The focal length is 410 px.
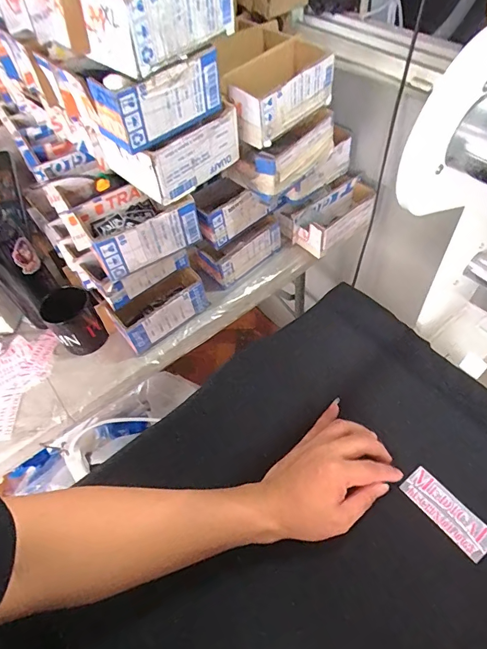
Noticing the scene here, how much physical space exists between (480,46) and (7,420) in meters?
0.754

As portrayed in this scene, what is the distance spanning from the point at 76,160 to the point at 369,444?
2.045ft

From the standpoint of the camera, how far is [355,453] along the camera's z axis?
407 mm

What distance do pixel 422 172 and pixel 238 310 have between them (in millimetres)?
524

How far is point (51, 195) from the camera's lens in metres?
0.652

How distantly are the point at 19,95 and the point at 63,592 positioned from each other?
2.499ft

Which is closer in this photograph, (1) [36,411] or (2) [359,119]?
(1) [36,411]

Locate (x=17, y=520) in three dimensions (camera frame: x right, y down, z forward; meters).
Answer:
(-0.164, 0.143, 0.299)

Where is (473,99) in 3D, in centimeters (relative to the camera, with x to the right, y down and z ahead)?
(15.0, -14.7, 26.7)

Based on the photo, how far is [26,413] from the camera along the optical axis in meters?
0.671

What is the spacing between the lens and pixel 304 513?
378 millimetres

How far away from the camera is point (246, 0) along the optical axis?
0.680 meters

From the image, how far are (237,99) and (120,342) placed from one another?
17.58 inches

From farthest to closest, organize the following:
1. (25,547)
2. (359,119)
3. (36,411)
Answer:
1. (359,119)
2. (36,411)
3. (25,547)

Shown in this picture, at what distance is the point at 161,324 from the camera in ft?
2.294

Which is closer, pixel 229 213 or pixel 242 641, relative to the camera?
pixel 242 641

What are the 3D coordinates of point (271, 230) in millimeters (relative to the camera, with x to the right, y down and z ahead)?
(52, -178, 776)

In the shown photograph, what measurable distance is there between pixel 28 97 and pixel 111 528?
616mm

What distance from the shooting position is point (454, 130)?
0.902ft

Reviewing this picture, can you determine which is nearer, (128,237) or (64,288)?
(128,237)

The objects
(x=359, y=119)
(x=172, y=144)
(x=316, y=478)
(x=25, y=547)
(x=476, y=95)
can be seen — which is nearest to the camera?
(x=476, y=95)

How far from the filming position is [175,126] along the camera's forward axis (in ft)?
1.732

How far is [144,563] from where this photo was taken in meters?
0.334
